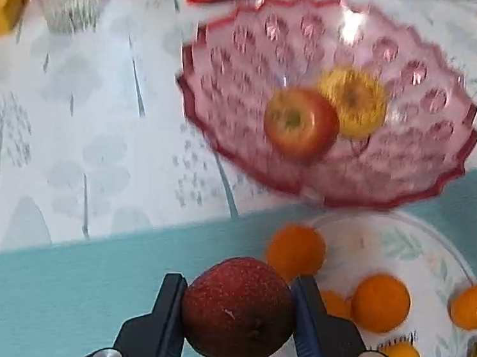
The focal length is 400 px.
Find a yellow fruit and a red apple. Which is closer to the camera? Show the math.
Yellow fruit: pixel (475, 309), depth ~ 24.9 cm
Red apple: pixel (300, 119), depth ~ 31.0 cm
Comparison: 24.9 < 31.0
Closer to the camera: yellow fruit
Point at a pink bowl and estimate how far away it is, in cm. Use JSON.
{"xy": [254, 52], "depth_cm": 39.5}
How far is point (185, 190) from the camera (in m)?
0.342
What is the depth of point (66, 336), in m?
0.270
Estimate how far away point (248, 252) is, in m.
0.312
